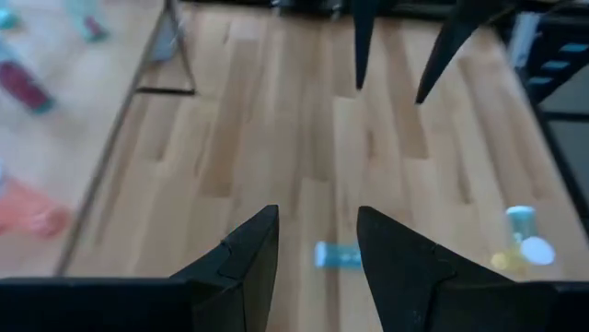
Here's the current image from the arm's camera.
Query: If the bottle @ (31, 215) were moved to the other side of the white cap @ (537, 250), which way would it travel in the picture, right or left?
Result: right
Query: If someone who confuses left with right were asked to point at the object on the right here, which would they point at, the bottle @ (31, 215) or the white cap @ (537, 250)?
Result: the bottle
Query: In a depth map where nearer surfaces are rendered brighter, which of the bottle @ (31, 215) or the white cap @ (537, 250) would appear brighter?
Result: the bottle
